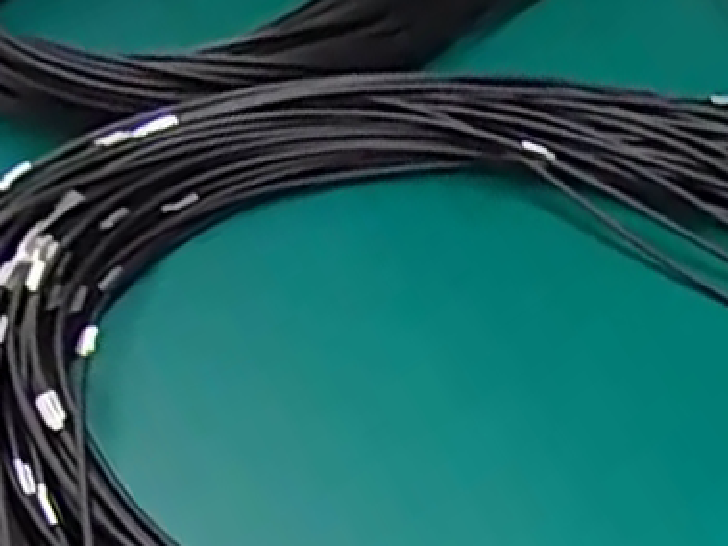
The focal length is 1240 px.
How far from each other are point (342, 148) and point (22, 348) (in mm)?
175

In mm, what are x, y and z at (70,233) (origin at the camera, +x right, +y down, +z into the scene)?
(-120, -16, 523)

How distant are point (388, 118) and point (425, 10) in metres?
0.11

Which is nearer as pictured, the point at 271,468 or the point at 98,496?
the point at 98,496

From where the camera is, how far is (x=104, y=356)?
1.611 ft

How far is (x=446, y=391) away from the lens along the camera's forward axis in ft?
1.79

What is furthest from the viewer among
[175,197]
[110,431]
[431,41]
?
[431,41]

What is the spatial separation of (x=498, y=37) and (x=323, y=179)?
160 mm

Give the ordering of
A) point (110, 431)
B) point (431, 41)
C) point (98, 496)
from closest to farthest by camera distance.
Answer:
1. point (98, 496)
2. point (110, 431)
3. point (431, 41)

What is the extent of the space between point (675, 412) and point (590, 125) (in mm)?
142

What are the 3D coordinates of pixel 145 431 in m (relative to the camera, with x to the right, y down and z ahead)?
(-0.087, 0.063, 0.503)

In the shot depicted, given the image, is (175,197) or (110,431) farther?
(175,197)

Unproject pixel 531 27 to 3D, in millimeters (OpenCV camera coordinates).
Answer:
(93, -135, 685)

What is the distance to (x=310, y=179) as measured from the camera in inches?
22.64

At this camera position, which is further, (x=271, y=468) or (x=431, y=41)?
(x=431, y=41)

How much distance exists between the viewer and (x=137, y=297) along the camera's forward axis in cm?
52.5

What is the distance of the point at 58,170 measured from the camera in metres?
0.54

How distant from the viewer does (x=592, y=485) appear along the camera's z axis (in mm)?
581

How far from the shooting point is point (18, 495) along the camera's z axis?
0.43m

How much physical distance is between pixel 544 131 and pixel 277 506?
21.3 cm

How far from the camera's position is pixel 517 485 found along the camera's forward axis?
1.857ft

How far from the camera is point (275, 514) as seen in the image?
527 mm

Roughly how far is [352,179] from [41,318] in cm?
16.0
